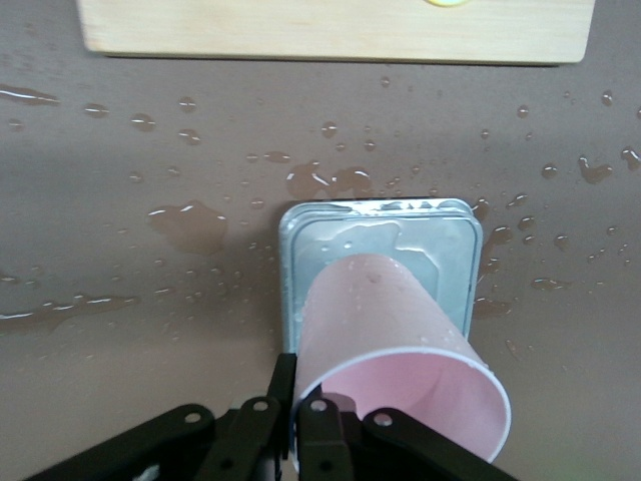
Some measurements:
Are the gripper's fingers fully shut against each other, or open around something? Open around something
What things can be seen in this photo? Pink cup, clear bluish container, wooden board, water drops, wet metallic-looking surface, black gripper
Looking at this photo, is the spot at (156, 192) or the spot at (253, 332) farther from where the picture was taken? The spot at (253, 332).
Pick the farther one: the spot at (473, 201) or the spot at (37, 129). The spot at (473, 201).
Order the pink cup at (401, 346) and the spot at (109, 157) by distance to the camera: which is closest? The pink cup at (401, 346).
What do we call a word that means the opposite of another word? A word with the opposite meaning is called an antonym.
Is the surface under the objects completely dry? No, there are water drops and small puddles on it.
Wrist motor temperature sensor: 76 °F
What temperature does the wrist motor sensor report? 76 °F
